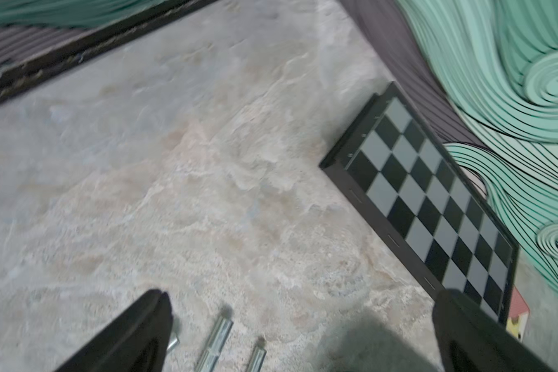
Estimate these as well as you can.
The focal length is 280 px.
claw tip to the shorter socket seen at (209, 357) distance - 0.224 metres
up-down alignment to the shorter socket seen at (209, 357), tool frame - 0.190 metres down
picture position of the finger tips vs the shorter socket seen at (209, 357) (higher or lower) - higher
